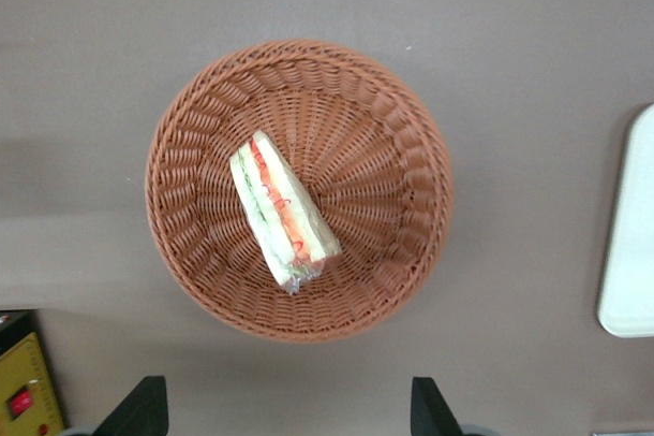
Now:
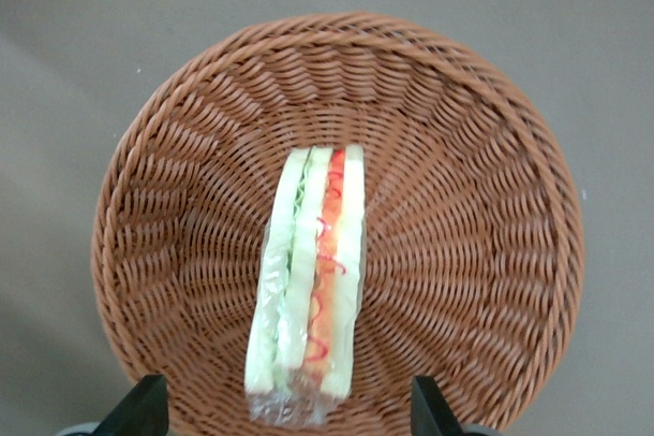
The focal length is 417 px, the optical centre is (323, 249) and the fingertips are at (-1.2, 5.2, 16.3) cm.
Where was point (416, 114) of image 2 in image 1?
[315, 86]
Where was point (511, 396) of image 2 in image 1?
[430, 243]
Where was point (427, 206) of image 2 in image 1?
[342, 139]
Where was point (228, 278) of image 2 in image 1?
[237, 231]
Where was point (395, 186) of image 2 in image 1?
[317, 134]
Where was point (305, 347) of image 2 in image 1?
[292, 248]
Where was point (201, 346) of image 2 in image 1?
[237, 276]
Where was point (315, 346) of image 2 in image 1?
[296, 244]
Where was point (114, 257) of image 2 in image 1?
[168, 237]
